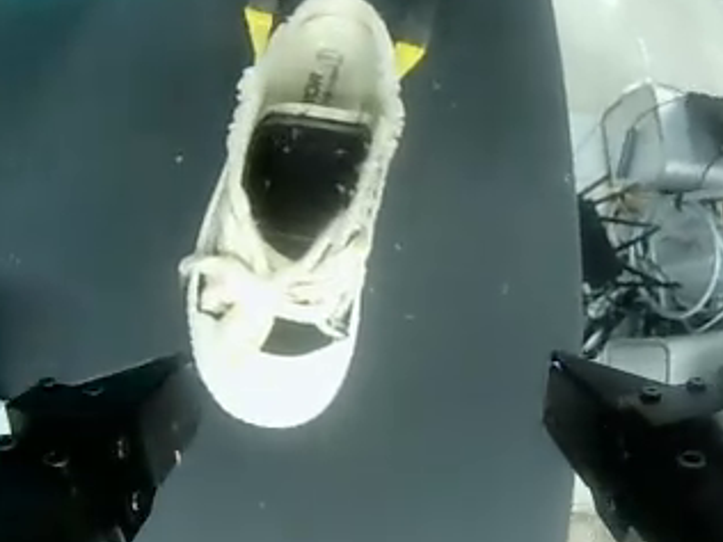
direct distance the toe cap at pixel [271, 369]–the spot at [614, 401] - 18.9 cm
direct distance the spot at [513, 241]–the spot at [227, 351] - 20.3 cm
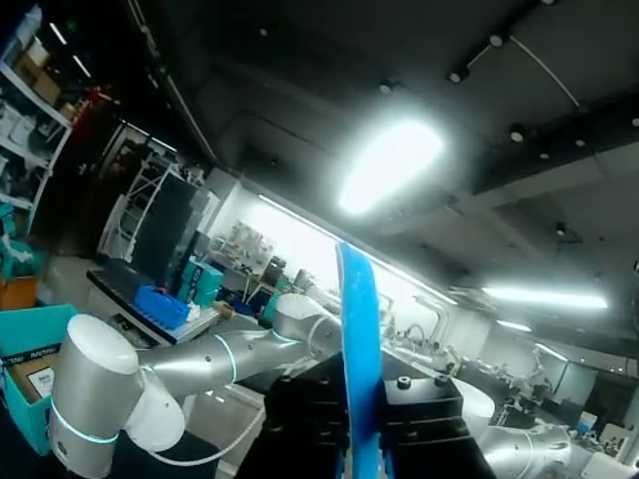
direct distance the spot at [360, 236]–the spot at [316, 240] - 80.0 cm
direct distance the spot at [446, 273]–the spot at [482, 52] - 404.1 cm
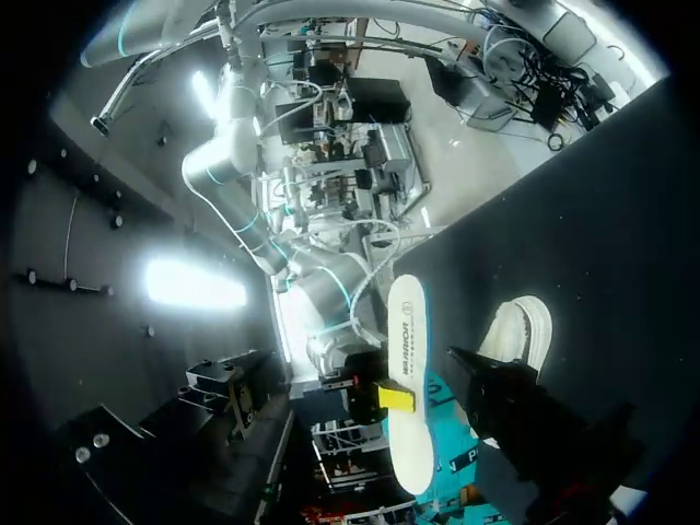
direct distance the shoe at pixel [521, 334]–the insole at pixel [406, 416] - 16.0 cm
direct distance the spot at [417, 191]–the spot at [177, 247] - 247.0 cm
